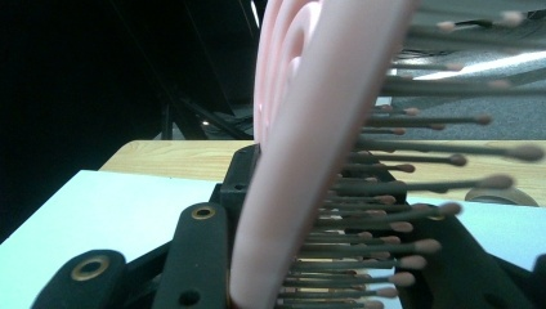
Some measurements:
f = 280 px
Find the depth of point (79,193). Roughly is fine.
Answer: 403 millimeters
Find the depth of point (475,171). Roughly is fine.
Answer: 265 millimeters
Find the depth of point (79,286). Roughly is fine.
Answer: 54 millimeters
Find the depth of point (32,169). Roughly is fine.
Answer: 901 millimeters
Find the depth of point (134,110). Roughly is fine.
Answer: 1245 millimeters
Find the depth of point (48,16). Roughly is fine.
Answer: 918 millimeters
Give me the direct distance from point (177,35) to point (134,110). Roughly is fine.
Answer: 378 millimeters
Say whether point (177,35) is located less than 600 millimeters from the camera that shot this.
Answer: no
